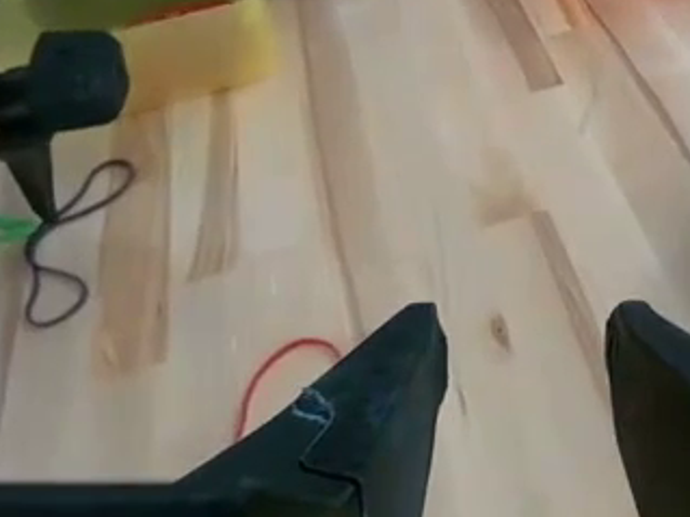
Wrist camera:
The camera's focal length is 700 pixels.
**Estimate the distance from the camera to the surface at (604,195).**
382mm

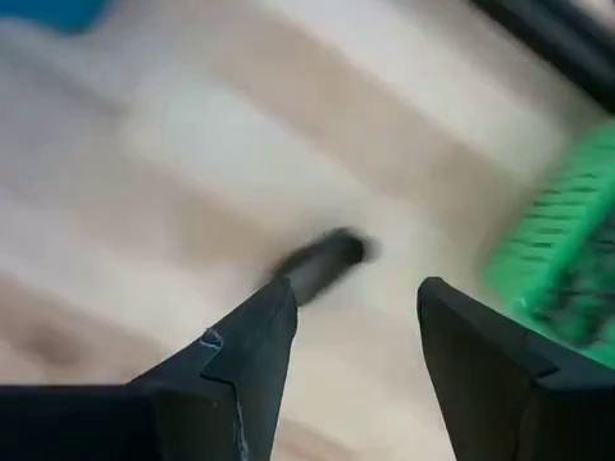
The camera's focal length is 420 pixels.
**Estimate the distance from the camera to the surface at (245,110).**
188mm

